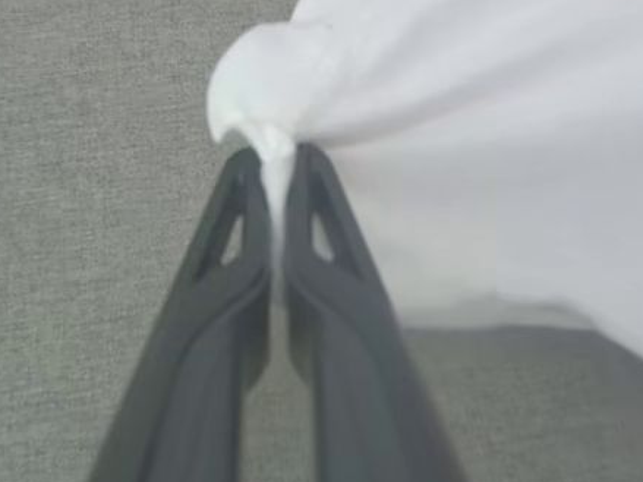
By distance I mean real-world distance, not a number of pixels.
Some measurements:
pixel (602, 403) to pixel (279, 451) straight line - 0.082 meters
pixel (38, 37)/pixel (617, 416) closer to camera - Pixel (617, 416)
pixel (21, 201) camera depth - 0.203 meters
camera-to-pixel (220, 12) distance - 0.230 meters
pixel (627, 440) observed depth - 0.187 meters
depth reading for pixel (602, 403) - 0.189 meters
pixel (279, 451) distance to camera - 0.182 meters
